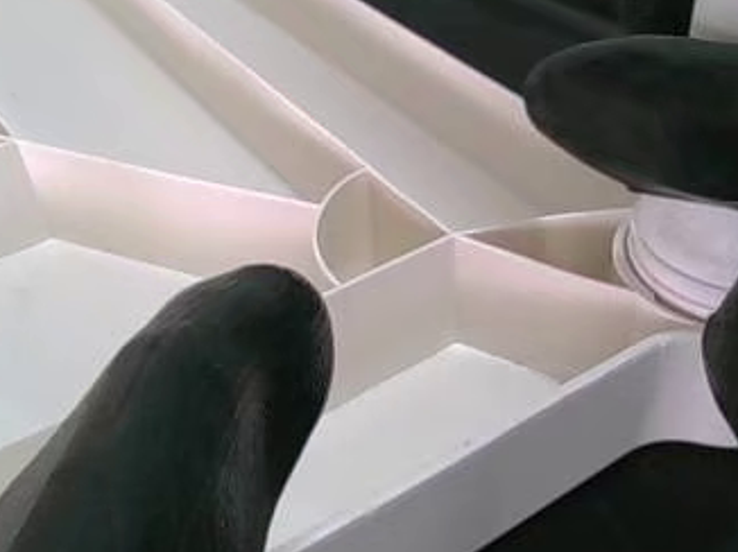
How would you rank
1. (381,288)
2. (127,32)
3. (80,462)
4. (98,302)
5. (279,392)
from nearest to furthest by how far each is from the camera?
(80,462) < (279,392) < (381,288) < (98,302) < (127,32)

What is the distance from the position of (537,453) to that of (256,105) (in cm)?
8.8

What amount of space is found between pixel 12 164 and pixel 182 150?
0.04 m

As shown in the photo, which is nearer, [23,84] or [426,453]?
[426,453]

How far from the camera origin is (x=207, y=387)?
0.07 m

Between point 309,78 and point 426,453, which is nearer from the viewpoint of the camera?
point 426,453

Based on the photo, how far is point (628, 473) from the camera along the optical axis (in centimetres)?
11.7

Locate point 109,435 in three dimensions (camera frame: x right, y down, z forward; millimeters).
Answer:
(-18, 11, 63)

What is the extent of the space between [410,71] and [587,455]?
0.09 metres

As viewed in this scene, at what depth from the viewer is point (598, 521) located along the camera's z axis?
113mm

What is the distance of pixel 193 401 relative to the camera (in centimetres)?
6.8

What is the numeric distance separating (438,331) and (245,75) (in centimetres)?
6.4

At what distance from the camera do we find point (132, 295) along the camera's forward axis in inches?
5.69

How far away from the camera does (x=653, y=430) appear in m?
0.12

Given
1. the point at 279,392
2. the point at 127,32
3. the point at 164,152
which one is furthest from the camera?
the point at 127,32

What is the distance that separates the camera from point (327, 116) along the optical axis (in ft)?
0.60

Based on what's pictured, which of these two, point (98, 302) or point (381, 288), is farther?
point (98, 302)

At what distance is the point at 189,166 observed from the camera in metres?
0.17

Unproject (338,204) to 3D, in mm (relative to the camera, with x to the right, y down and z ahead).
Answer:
(-5, -10, 130)

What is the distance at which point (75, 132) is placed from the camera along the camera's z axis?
187mm

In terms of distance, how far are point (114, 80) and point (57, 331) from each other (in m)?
0.08

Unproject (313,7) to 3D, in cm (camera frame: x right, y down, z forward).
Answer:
(-1.2, -5.8, 19.5)
